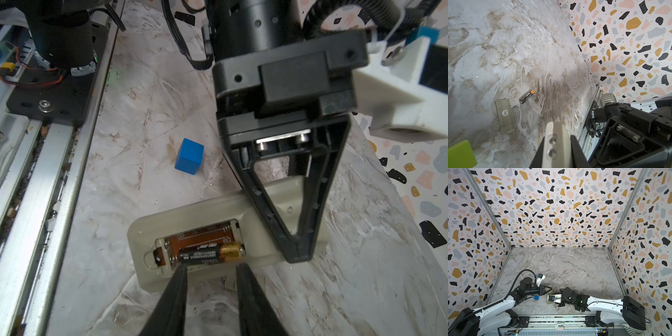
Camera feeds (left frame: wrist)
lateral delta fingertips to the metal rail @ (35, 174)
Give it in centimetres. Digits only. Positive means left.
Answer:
17.9
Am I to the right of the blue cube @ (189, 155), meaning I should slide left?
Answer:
yes
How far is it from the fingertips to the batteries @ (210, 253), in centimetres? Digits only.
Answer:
2.4
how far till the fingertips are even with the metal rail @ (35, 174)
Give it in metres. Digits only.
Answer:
0.109
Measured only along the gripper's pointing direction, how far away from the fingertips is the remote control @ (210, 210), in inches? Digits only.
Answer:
1.4
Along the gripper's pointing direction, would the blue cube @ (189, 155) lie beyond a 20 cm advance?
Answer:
no
